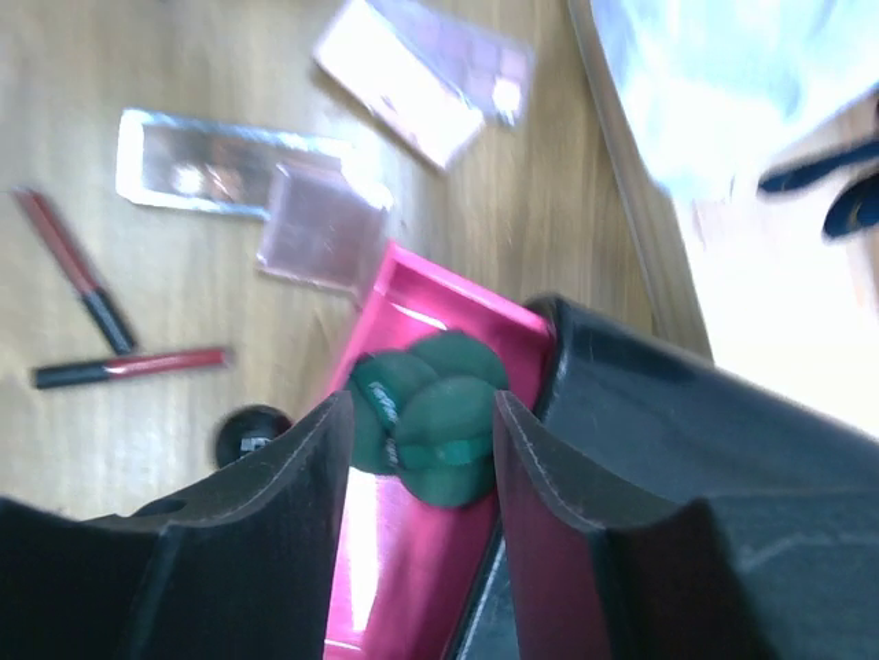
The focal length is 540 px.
How far does the hand need to go straight ahead to be even with the green compacts near (434, 414)?
Roughly 2.8 cm ahead of the tips.

Tell me the sideways distance I'd have to cover to line up with the green compacts near (434, 414).
Should be 0.3 cm to the right.

